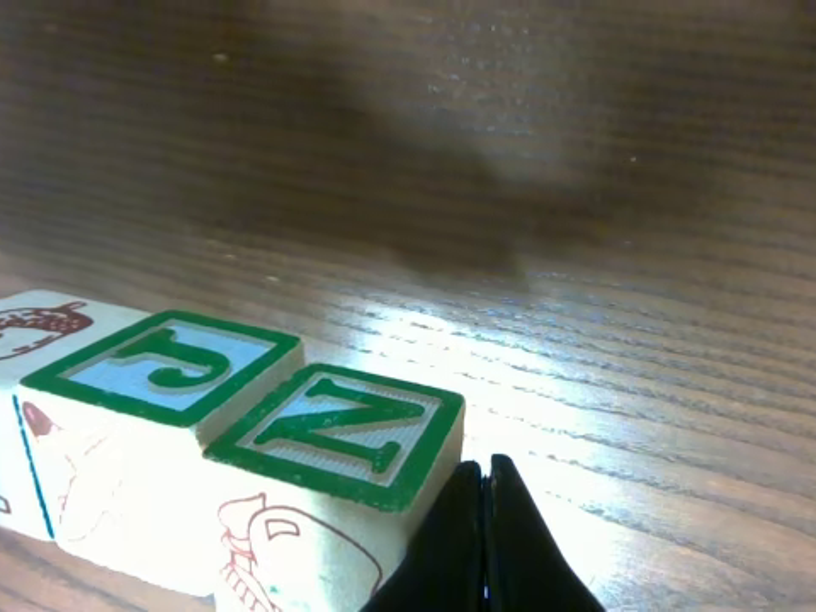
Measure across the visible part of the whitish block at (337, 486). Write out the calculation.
Actual size ≈ 3.4 cm
Edge pixels: (213, 489), (443, 485)
Apparent size = √((443 - 213)² + (489 - 485)²) = 230 px
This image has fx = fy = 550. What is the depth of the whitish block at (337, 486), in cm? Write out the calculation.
Depth = focal length · actual size / apparent size = 550 · 3.4 / 230 = 8.1 cm
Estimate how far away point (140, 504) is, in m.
0.085
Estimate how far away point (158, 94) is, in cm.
14.3
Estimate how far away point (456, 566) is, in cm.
6.0
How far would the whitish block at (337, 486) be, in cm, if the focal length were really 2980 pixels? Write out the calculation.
Depth = focal length · actual size / apparent size = 2980 · 3.4 / 230 = 44.1 cm
